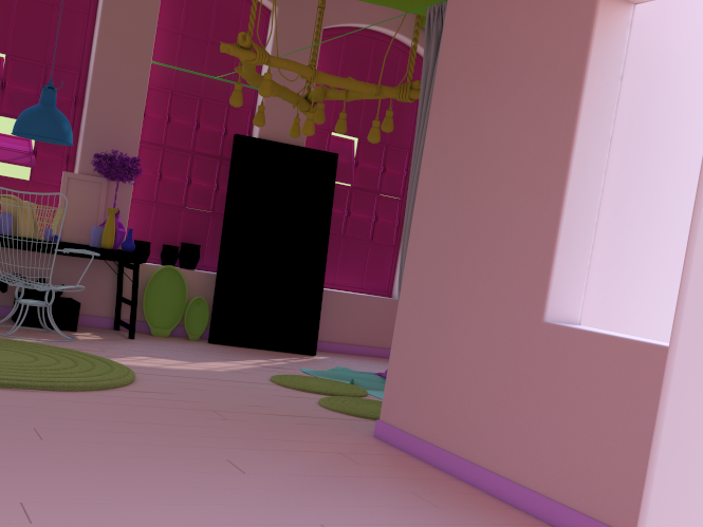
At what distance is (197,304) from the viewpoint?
32.0ft

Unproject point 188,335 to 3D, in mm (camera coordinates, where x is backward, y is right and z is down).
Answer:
(-9627, -1662, 738)

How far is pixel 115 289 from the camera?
954cm

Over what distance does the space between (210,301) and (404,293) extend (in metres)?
4.59

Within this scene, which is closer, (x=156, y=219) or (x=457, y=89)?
(x=457, y=89)

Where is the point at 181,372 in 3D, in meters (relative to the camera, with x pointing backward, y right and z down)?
(-7.32, -1.32, 0.85)

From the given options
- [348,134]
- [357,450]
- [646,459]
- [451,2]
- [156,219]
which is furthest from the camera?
[348,134]

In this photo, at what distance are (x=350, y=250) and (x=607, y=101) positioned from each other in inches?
254

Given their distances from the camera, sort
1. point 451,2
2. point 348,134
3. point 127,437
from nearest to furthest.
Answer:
point 127,437, point 451,2, point 348,134

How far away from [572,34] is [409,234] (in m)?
1.66

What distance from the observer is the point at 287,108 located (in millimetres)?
10240

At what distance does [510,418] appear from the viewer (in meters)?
4.69

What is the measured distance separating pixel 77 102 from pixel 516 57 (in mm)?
5655

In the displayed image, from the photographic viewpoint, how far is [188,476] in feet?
13.7

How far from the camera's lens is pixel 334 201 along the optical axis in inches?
426

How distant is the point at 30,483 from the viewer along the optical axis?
3714 mm

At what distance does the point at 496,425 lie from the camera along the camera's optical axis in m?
4.79

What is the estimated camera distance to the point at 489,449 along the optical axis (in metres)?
4.80

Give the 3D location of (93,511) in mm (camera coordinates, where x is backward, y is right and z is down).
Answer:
(-3468, -955, 921)

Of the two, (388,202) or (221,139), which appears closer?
(221,139)

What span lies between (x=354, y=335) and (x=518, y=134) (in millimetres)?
6088

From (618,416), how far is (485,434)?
0.97 m

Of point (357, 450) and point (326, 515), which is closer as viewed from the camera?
point (326, 515)
